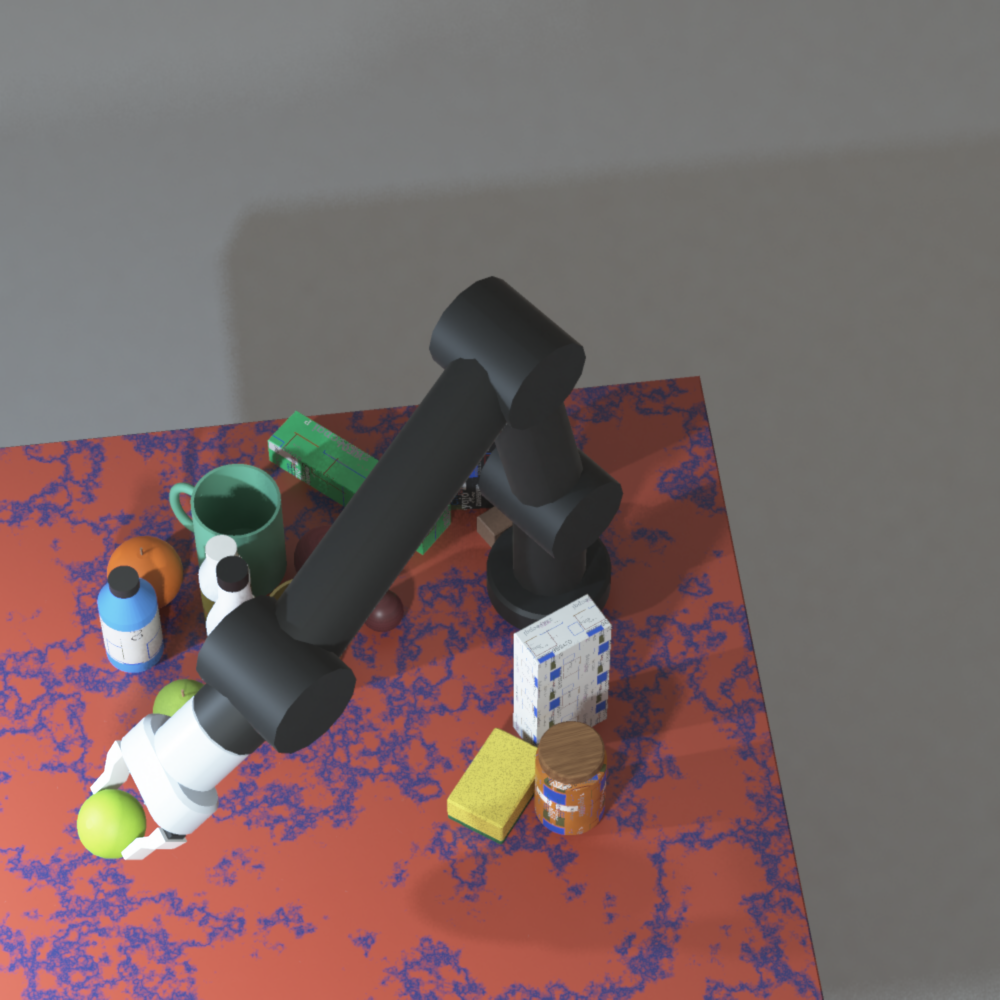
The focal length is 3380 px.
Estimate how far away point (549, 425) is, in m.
3.058
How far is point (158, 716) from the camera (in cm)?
299.0
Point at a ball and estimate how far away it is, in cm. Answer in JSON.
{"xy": [386, 613], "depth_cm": 331.3}
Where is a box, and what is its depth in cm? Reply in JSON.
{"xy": [561, 670], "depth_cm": 315.7}
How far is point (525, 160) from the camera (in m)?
4.582
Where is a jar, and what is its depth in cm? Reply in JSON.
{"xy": [570, 778], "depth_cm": 312.5}
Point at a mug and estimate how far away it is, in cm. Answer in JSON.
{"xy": [239, 516], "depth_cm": 339.1}
